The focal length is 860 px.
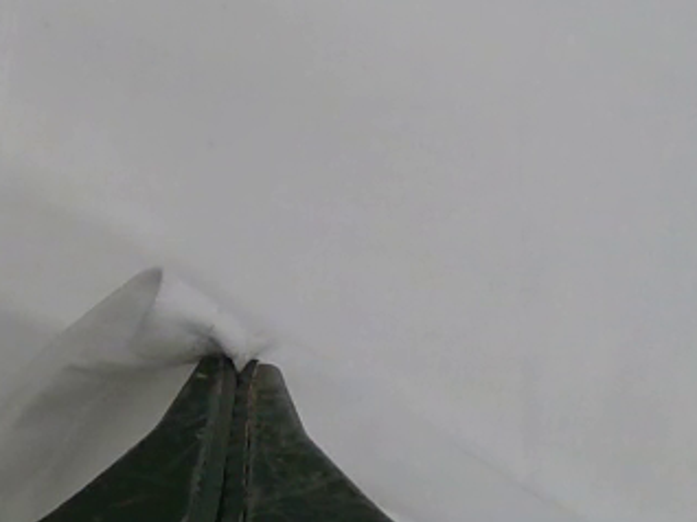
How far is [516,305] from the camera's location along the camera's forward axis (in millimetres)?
239

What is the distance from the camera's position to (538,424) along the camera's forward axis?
237 millimetres

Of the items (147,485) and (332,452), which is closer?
(147,485)

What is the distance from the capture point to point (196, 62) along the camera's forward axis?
0.210 m

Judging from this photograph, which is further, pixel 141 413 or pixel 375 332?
pixel 375 332

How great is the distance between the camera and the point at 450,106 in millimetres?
238

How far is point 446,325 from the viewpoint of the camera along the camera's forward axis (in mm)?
230

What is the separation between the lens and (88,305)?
0.192 metres

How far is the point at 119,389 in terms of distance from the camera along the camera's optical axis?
7.58 inches

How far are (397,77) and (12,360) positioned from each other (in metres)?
0.123

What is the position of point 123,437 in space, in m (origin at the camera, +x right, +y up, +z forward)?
(-0.051, -0.040, 0.191)

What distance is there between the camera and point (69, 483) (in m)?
0.187

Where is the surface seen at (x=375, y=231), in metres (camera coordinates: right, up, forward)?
(0.007, 0.007, 0.225)

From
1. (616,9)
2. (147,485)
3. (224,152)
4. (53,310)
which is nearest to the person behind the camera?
(147,485)

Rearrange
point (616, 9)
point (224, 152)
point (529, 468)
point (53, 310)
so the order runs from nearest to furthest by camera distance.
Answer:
point (53, 310)
point (224, 152)
point (529, 468)
point (616, 9)

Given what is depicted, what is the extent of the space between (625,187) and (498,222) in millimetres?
46

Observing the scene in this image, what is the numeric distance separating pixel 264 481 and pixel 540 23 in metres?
0.199

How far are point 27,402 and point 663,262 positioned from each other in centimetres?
18.4

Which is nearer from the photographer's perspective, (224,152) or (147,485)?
(147,485)

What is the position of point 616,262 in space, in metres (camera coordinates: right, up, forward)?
(0.077, -0.001, 0.255)

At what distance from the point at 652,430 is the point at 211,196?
0.144m

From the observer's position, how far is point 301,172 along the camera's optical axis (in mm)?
218

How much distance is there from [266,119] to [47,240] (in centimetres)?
6.2
